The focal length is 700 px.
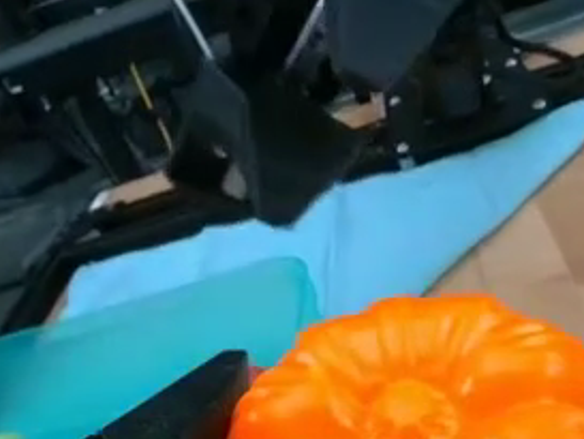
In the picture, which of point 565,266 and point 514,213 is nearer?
point 565,266

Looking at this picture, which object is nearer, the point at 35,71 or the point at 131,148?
the point at 35,71

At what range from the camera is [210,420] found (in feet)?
0.266

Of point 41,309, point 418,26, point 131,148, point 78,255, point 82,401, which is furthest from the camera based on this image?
point 131,148

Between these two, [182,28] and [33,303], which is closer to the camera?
[33,303]

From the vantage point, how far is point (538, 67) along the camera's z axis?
1.884ft

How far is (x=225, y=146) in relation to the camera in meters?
0.243

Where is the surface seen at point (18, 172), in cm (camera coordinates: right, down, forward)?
(-108.3, -18.3, 286.6)

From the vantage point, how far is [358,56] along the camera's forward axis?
160 mm

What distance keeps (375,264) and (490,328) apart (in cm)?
35.2

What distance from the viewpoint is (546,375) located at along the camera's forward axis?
76 mm

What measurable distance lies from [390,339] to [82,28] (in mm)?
897

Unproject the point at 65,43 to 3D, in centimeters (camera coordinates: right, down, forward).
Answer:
(-27.8, -21.5, 89.3)

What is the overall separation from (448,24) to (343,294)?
0.696 ft

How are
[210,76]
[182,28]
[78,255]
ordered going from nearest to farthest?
[210,76], [78,255], [182,28]

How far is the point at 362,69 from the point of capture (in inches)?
6.27

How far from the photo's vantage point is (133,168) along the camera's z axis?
2139 mm

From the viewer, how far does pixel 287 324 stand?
36.9 centimetres

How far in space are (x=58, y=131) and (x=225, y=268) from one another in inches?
94.31

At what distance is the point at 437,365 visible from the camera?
0.266 feet

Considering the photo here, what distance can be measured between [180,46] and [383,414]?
2.757ft

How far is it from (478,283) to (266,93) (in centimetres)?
20.8

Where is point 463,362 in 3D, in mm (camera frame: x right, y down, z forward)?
(20, 17, 80)
